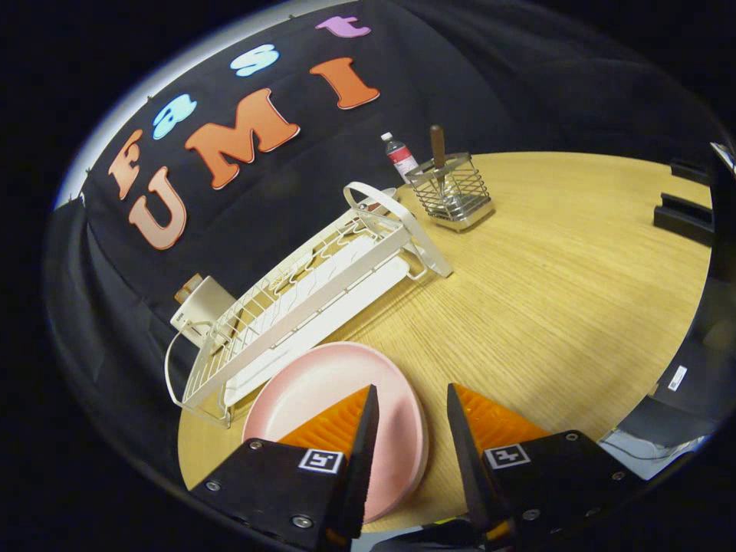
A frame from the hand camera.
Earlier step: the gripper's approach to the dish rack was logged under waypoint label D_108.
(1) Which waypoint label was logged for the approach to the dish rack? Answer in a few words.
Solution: Waypoint label D_108
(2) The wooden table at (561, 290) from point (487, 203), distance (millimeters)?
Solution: 191
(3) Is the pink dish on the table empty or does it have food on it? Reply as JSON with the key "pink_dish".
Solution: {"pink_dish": "empty"}
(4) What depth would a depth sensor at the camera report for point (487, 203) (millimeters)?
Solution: 298
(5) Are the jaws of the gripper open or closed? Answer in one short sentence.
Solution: The gripper is open.
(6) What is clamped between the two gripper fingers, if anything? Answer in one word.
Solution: Nothing
